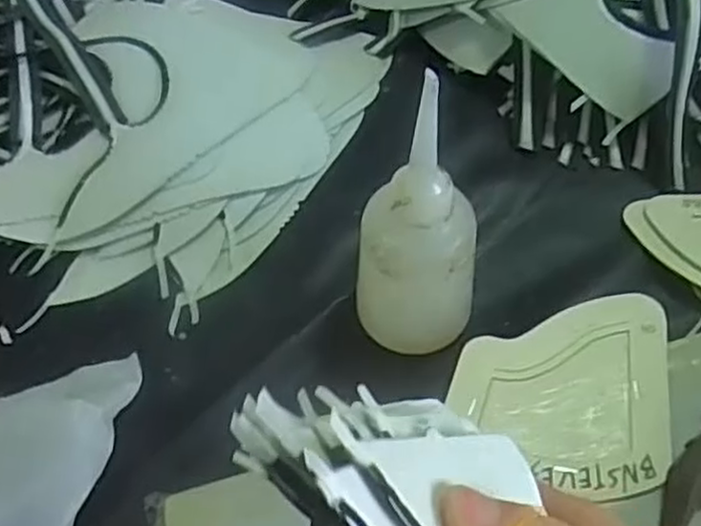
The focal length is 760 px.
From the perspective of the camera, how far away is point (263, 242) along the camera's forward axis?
47.8 centimetres

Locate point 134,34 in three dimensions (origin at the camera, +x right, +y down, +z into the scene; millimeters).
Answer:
(-155, -164, 542)

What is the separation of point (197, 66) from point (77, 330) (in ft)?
0.65

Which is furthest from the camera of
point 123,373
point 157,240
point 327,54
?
point 327,54

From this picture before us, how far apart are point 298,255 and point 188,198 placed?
78 millimetres

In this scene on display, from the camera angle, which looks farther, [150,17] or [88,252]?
[150,17]

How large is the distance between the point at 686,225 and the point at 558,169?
8.8cm

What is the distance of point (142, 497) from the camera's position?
1.269 feet

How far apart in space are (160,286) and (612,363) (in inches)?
10.36

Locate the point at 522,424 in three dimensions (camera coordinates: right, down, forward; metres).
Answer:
(0.087, 0.082, 0.385)

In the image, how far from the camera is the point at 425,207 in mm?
351

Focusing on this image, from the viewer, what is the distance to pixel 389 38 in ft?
1.86

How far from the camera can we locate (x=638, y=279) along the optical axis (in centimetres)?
45.7

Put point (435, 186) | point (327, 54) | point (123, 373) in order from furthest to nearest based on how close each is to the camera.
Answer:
point (327, 54) > point (123, 373) > point (435, 186)

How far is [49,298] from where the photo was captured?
1.507ft

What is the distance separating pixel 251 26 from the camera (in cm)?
56.3

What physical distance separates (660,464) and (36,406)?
30.2 centimetres

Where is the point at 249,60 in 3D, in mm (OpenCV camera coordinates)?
(-72, -143, 533)

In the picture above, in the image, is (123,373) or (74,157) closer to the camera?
(123,373)

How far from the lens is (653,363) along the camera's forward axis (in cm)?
40.1

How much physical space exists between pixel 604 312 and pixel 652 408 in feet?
0.19

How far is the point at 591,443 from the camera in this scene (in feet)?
1.24
